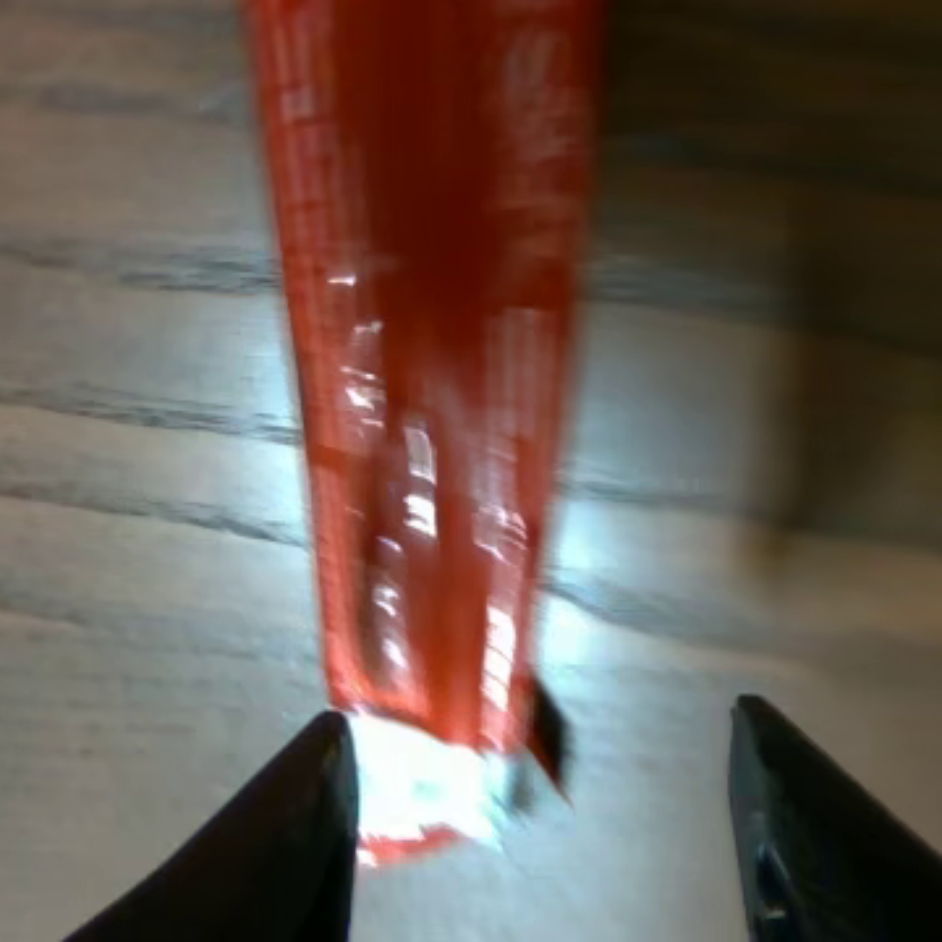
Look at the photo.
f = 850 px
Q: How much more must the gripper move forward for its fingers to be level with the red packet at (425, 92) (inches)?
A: About 0.5 in.
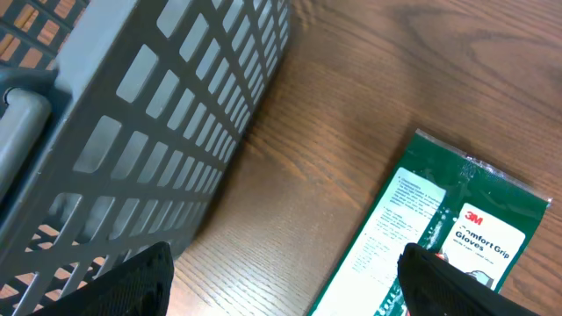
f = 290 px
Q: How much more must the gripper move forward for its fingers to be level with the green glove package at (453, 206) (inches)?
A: About 6.3 in.
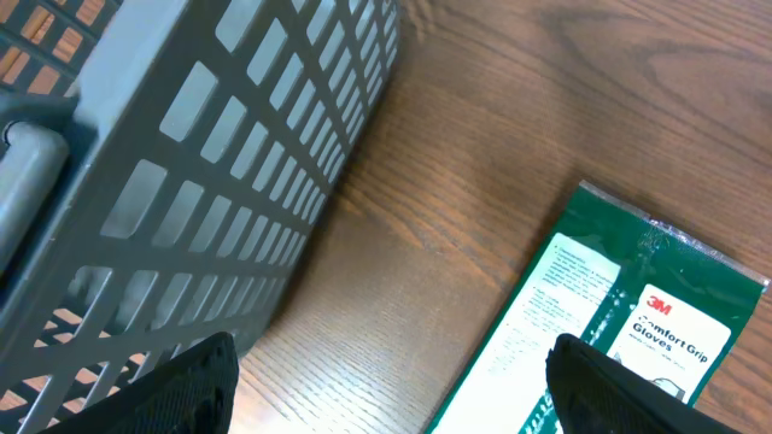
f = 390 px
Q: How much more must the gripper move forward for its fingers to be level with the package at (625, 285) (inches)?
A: About 6.3 in.
